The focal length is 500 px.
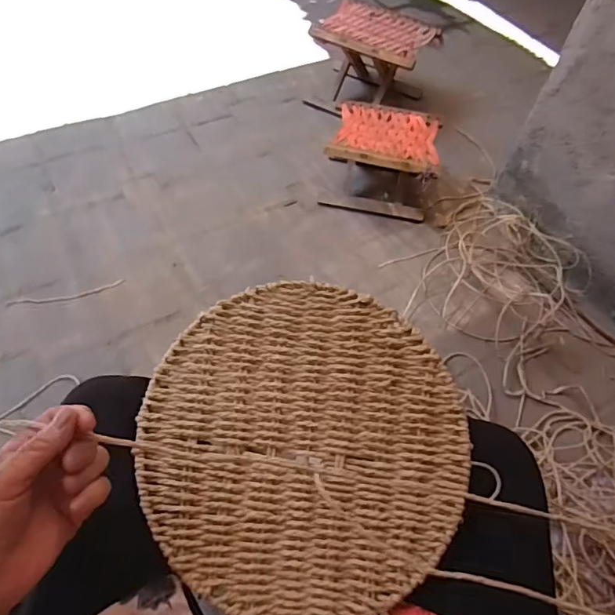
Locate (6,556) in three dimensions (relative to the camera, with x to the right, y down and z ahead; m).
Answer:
(-0.184, 0.153, 0.298)

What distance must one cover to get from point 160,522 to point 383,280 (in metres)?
0.902

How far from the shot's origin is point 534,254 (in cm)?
132.8

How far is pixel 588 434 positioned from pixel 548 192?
23.17 inches

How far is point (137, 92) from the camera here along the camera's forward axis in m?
1.826

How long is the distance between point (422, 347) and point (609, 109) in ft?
3.021

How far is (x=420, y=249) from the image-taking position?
1.285 m

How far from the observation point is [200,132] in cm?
149.5

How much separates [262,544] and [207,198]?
42.20 inches

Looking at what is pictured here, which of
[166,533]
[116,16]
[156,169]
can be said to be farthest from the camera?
[116,16]

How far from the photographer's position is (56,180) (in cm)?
132.1

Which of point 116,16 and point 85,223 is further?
point 116,16

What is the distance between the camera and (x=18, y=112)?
5.489 ft

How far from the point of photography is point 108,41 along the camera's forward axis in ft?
6.228

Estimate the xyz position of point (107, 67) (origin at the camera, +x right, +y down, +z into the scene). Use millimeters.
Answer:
(-752, -902, 1849)

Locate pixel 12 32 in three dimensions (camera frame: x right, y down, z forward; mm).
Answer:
(-1137, -1061, 1881)

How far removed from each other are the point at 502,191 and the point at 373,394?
112.3 centimetres

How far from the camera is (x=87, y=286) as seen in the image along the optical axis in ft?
3.735

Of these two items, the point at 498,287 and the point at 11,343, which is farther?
the point at 498,287

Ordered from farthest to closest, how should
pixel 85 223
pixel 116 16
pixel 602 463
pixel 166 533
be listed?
1. pixel 116 16
2. pixel 85 223
3. pixel 602 463
4. pixel 166 533

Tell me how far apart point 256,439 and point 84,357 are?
0.747 m

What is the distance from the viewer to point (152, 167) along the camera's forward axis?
1406 mm

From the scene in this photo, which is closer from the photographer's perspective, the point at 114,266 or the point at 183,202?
the point at 114,266
